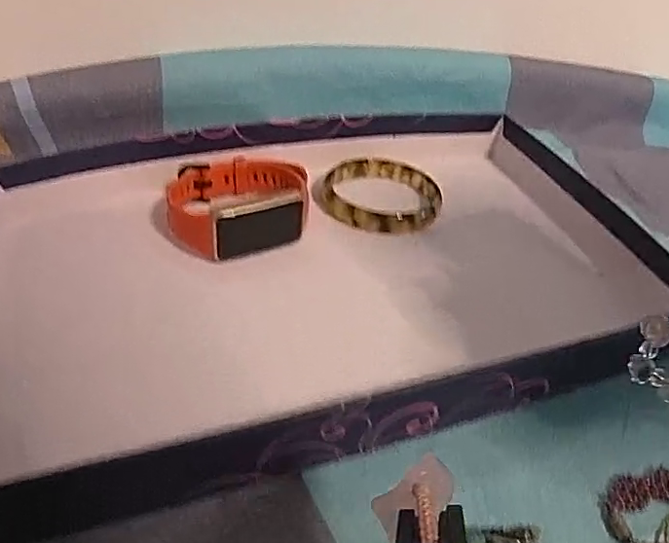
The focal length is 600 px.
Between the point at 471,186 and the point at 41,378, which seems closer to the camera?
the point at 41,378

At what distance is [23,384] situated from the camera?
19.4cm

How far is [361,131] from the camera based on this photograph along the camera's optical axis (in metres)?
0.328

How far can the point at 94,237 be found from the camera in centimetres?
26.4

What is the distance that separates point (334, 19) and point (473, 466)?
30.9cm

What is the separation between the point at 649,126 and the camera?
503 millimetres

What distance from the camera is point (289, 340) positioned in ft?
0.734

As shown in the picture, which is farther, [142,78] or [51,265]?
[142,78]

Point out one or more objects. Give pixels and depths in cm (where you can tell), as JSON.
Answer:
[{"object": "dark blue tray", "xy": [243, 471], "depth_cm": 16.6}, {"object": "tortoiseshell bangle", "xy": [380, 201]}, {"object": "orange watch", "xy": [234, 213], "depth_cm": 24.5}, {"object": "small pink ring", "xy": [424, 500]}]

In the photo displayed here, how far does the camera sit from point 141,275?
0.245 meters

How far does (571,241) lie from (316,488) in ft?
0.665

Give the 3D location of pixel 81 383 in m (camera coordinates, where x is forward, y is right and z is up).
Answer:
(0.197, -0.091, -0.036)

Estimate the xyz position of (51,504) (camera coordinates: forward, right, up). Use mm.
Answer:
(142, -80, -59)

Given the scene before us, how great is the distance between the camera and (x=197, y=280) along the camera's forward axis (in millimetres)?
245

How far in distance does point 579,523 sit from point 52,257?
0.789 ft

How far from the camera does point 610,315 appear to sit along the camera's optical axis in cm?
25.7

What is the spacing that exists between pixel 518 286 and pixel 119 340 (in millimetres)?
174

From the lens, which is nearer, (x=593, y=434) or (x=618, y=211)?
(x=593, y=434)
